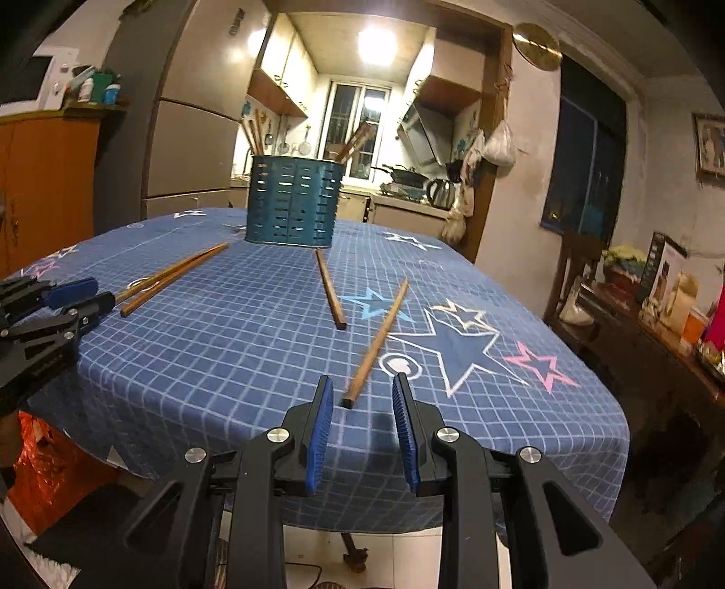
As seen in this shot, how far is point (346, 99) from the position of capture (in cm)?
285.2

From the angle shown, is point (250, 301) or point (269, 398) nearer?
point (269, 398)

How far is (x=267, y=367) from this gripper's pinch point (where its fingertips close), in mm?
60

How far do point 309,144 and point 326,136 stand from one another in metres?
0.273

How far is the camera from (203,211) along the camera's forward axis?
0.692 m

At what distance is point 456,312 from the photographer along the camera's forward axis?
278 mm

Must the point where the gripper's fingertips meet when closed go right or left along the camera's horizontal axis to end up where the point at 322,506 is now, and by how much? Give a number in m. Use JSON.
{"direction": "left", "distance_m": 0.022}

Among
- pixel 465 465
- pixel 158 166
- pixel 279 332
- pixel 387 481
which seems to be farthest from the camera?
pixel 158 166

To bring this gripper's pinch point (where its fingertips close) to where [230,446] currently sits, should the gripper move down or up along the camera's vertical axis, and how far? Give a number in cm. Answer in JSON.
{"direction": "down", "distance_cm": 2.8}

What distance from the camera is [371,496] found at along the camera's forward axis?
12.1 cm

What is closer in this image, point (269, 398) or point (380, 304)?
point (269, 398)

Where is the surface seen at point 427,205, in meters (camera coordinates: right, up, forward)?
(0.455, 0.713, 1.782)

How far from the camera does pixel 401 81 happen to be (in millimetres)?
2546

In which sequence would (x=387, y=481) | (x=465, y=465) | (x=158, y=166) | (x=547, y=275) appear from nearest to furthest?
(x=465, y=465)
(x=387, y=481)
(x=158, y=166)
(x=547, y=275)

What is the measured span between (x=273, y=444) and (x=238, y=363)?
0.091m

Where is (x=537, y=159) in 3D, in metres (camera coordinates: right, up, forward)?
(0.976, 0.829, 1.155)

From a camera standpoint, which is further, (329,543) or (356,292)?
(329,543)

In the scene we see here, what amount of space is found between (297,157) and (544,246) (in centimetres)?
155.4

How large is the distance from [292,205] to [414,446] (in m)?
0.397

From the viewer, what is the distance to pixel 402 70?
223.1cm

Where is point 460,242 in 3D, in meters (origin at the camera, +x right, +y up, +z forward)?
(0.569, 0.381, 1.496)

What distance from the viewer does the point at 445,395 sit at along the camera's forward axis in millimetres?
155

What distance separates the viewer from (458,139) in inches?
70.14

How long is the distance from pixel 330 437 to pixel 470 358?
130 mm

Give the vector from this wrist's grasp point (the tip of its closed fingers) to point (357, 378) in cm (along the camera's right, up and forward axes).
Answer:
(-0.3, -0.2, 2.6)

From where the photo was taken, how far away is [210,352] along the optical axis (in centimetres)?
15.3

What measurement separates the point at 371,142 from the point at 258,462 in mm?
3770
